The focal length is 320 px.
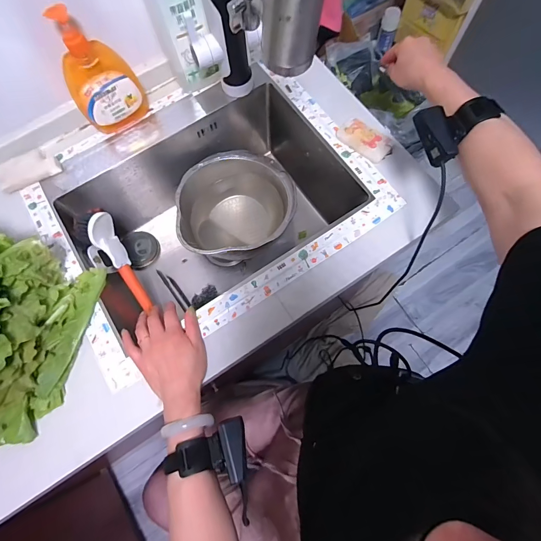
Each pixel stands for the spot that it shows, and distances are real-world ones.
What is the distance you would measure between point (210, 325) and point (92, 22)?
0.514 metres

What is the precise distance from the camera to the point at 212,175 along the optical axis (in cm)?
66.1

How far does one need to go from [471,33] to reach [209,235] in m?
1.133

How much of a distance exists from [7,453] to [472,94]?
0.926 meters

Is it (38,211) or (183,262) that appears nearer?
(38,211)

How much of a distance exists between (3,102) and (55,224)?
0.205m

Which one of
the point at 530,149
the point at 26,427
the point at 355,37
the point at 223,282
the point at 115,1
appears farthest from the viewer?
the point at 355,37

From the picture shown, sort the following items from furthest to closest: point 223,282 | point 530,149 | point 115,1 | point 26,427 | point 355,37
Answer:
point 355,37, point 223,282, point 115,1, point 26,427, point 530,149

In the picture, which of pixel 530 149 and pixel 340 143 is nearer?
pixel 530 149

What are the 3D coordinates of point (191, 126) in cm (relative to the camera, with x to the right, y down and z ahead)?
(-14.9, -27.1, 61.2)

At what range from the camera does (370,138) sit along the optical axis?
552mm

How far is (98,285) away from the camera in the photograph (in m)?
0.503

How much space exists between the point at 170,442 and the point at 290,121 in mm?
573

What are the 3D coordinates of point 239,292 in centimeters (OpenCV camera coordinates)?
(-4.7, 3.3, 49.4)

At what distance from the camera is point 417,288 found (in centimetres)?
126.6

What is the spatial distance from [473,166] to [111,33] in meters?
0.592

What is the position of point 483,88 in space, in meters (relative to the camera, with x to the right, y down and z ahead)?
(0.765, -0.655, 1.166)

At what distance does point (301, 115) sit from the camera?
1.918 feet

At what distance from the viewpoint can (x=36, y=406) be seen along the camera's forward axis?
44.6 cm

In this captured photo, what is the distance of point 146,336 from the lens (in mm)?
466

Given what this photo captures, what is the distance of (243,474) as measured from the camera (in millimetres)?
385

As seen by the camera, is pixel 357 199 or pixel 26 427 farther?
pixel 357 199

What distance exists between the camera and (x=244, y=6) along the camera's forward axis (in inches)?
13.10
